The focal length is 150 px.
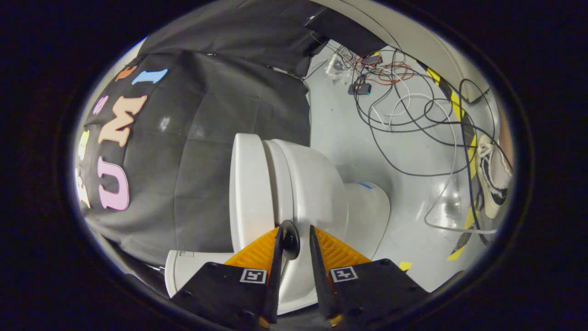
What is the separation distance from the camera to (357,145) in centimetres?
52.1

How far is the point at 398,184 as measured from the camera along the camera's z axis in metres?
0.351

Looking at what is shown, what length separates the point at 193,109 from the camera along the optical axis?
59.2cm

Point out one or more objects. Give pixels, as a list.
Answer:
- tank (193, 268)
- toilet (317, 188)

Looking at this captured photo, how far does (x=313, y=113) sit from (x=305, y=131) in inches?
5.89

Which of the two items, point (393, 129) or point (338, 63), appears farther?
point (338, 63)

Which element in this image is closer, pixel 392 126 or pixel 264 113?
pixel 392 126

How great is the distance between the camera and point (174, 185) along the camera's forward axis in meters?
0.530

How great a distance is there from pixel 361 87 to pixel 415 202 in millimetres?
518

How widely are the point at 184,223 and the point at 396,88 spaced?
107.0 centimetres

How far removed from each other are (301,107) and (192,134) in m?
0.713

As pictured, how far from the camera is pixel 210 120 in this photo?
2.121ft

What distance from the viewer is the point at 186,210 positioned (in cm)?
54.6

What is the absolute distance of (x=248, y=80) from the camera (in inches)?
29.24

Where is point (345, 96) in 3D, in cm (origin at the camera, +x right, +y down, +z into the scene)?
(22.3, -39.1, 58.0)

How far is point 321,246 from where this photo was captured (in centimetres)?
10.5

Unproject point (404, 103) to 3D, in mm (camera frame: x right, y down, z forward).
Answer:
(327, -239, 324)

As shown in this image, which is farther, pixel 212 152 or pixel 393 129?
pixel 212 152
